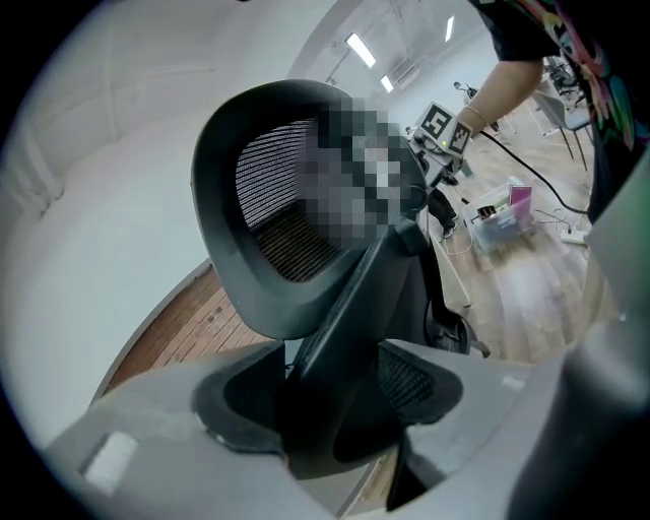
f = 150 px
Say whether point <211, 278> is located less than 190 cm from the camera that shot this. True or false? true
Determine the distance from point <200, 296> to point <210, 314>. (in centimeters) 11.7 cm
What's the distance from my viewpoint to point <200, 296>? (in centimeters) 68.4 cm
